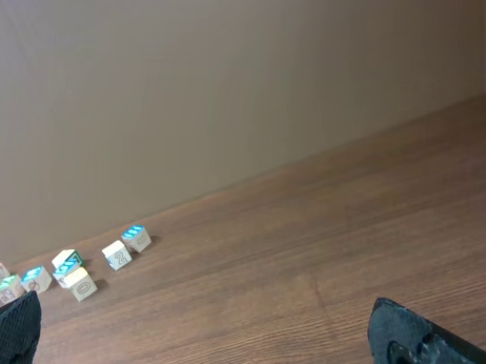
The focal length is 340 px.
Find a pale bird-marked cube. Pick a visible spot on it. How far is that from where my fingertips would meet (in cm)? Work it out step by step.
Where the fingertips would meet: pixel (204, 313), depth ≈ 9.5 cm
Pale bird-marked cube: pixel (80, 284), depth ≈ 47.6 cm
Ahead = object depth - fingertip depth = 47.6 - 9.5 = 38.1 cm
Right of the fingertips ≈ -17.4 cm
Down from the fingertips ≈ 10.0 cm
Total distance = √(ahead² + right² + down²) = √(38.1² + (-17.4)² + 10.0²) = 43.1 cm
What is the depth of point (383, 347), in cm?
8.8
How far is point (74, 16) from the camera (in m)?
0.515
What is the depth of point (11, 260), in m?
0.678
